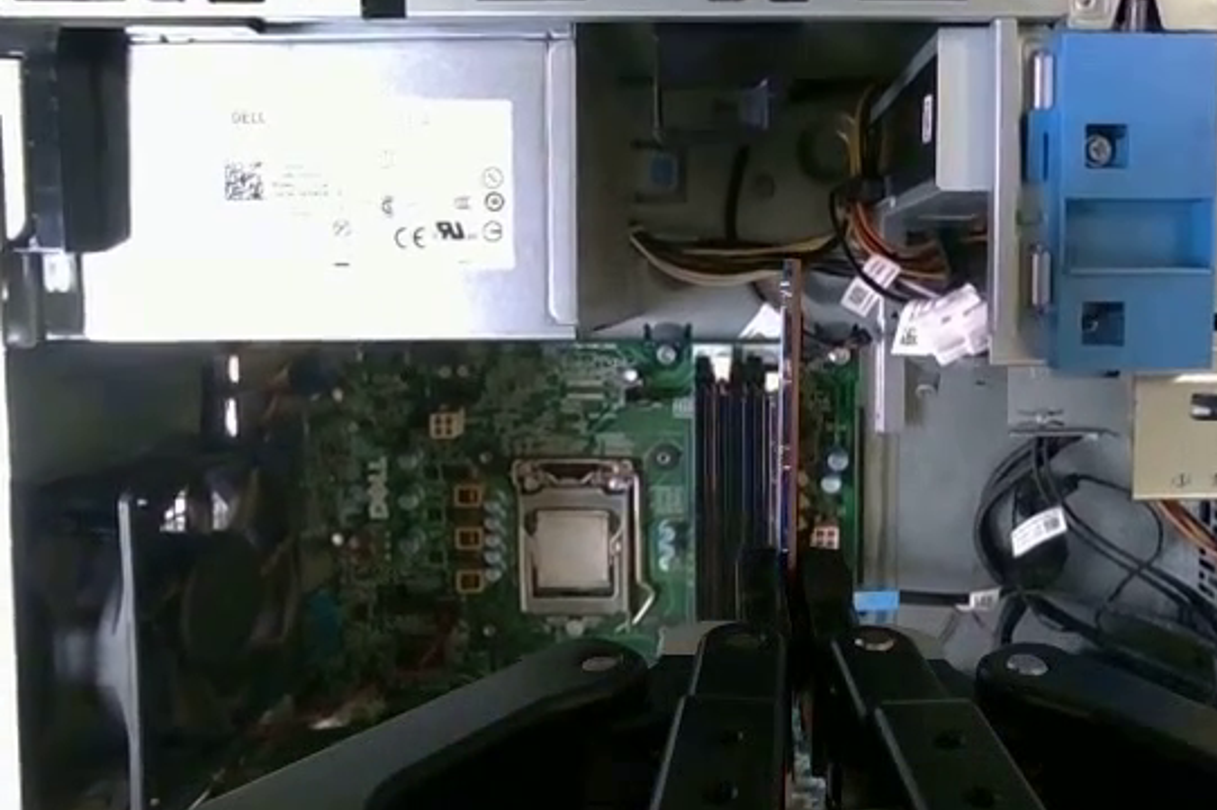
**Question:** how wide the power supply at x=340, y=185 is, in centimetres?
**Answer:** 7.5cm

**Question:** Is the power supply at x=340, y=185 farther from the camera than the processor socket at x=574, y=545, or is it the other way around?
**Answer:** the processor socket

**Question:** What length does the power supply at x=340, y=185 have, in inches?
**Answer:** 4.2in

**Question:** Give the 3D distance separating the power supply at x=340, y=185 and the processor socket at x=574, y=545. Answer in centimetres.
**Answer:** 19.6cm

